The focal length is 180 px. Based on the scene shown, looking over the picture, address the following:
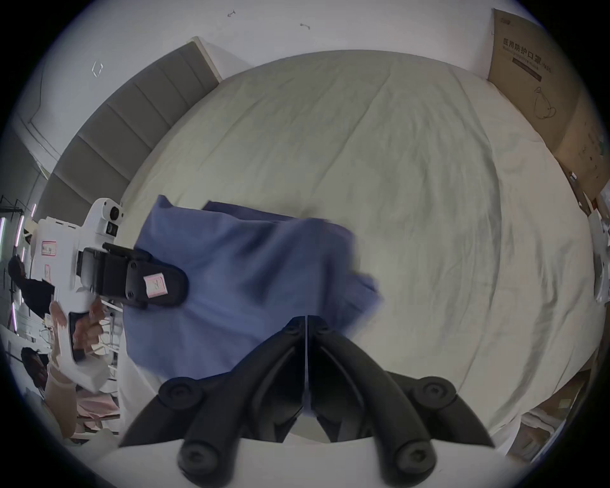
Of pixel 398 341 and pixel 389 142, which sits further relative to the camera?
pixel 389 142

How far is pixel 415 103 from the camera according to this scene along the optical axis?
0.754 ft

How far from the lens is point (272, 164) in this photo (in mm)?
235

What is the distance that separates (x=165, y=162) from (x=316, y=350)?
0.571 metres

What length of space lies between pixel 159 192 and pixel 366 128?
438mm

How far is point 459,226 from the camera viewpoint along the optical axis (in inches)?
5.68

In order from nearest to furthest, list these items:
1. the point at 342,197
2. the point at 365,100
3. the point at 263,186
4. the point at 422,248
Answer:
the point at 422,248, the point at 342,197, the point at 263,186, the point at 365,100

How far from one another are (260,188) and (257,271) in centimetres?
11.2

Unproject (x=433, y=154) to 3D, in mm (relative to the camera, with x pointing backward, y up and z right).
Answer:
(-182, 120, 173)

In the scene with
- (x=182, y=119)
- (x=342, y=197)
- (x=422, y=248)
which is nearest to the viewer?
(x=422, y=248)

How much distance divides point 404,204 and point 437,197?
0.146 feet

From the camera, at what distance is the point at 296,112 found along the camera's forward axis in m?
0.279

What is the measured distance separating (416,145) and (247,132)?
0.289 meters

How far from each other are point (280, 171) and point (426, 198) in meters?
0.183

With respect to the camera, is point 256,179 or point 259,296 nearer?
point 259,296

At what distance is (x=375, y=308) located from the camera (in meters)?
0.142

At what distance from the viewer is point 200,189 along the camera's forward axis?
10.25 inches

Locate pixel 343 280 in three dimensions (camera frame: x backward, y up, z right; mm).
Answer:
(-155, -32, 34)

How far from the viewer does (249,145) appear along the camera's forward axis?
269 millimetres

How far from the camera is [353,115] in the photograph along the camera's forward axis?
0.791 feet

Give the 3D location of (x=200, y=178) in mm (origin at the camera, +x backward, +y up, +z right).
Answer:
(-274, 118, -186)

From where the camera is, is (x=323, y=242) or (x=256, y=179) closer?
(x=323, y=242)

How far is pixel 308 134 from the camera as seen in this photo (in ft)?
0.799
